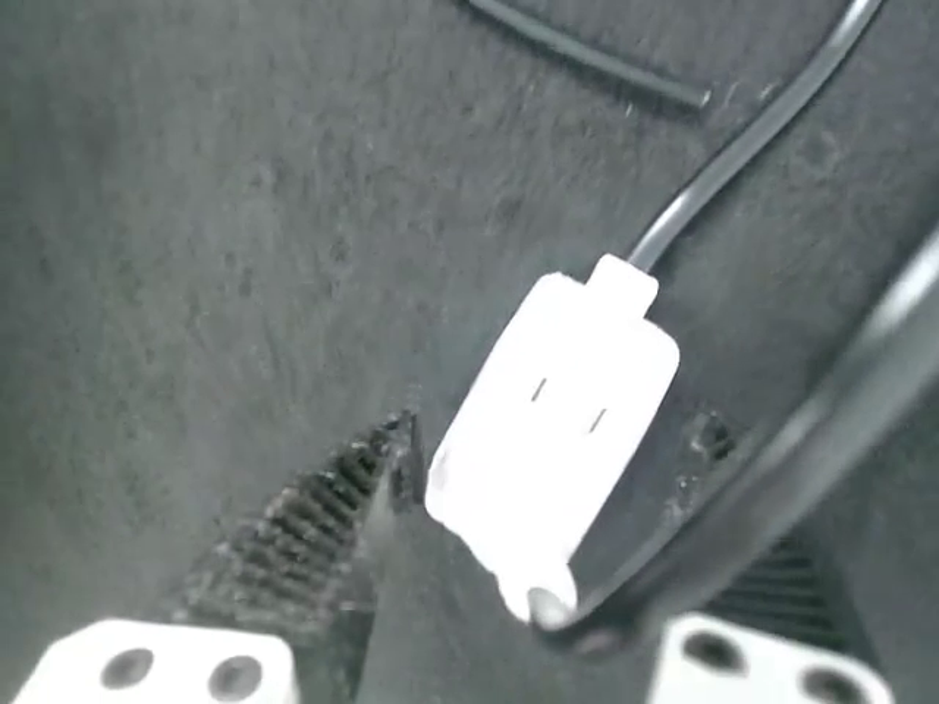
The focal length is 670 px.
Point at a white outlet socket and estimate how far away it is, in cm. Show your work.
Location: (565, 418)
Edge pixels: (489, 569), (619, 260)
Size in pixels = √((619 − 489)² + (569 − 260)²) = 335 px
Physical size ≈ 6.1 cm
Distance from the camera = focal length × physical size ÷ size in pixels = 670 × 6.1 ÷ 335 = 12.2 cm
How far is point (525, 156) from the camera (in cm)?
12.9
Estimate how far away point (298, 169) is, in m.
0.133
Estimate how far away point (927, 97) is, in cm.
12.3
